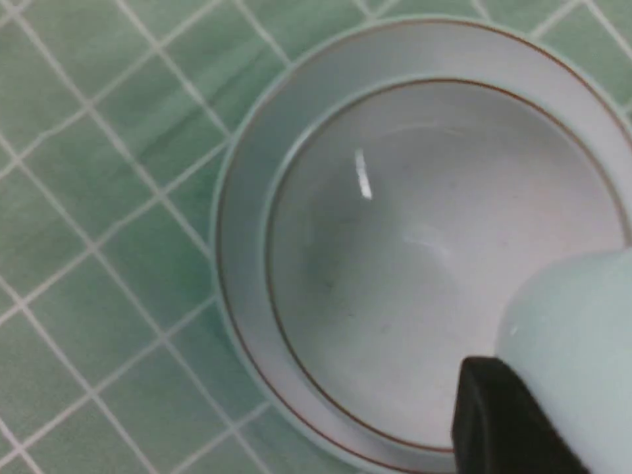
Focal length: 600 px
[request] What's the depth to pixel (x=224, y=434)? No need to be exact.
[reply] about 25 centimeters
[request] I want to know how far pixel (x=428, y=413) is from the camera. No need to be exact.
[reply] about 24 centimeters
[request] Estimate how far from the lens pixel (x=476, y=116) is. No need to be exact.
[reply] about 23 centimeters
[request] how far away is pixel (x=79, y=207) from the camera in this shot
No need to be exact.
[reply] about 25 centimeters
[request] Next, the distance between pixel (x=79, y=207) and pixel (x=476, y=116). No need to be exact.
[reply] about 17 centimeters
[request] At what distance from the camera does pixel (x=454, y=278) appear? No need to be exact.
[reply] about 25 centimeters
[request] How far off is pixel (x=365, y=30) from whoever took this picture? No need to be exact.
[reply] about 24 centimeters
